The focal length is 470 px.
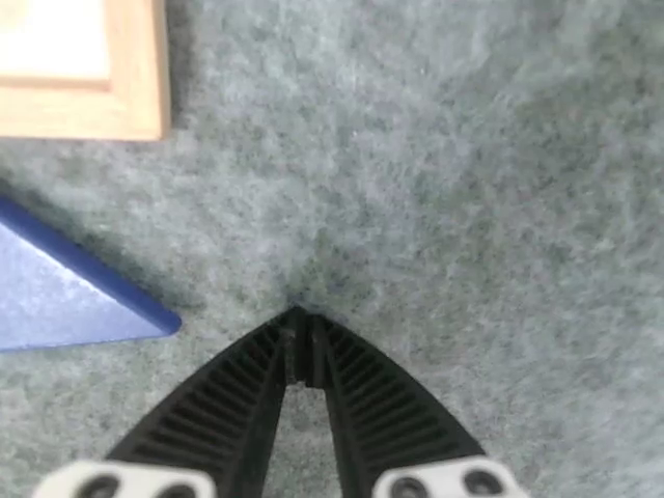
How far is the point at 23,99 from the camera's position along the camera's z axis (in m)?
0.098

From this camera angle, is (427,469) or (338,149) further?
(338,149)

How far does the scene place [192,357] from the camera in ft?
0.423

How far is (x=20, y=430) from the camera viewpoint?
0.442 feet

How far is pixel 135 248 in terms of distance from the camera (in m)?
0.119

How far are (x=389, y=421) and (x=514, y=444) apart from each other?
7.3 centimetres

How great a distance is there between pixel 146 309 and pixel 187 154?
39mm

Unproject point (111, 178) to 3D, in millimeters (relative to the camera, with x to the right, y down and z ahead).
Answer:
(-52, -16, 114)

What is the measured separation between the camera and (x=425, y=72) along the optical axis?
110 millimetres

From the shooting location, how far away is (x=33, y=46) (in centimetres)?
10.1

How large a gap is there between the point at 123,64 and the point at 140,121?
1.1 centimetres

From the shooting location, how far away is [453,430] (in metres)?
0.084

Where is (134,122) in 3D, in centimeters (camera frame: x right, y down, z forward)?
(-4.1, -2.6, 10.1)

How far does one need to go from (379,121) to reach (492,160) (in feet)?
0.097

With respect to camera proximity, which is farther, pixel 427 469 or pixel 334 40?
pixel 334 40

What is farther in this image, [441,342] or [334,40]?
[441,342]

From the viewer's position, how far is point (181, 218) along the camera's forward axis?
0.386 feet
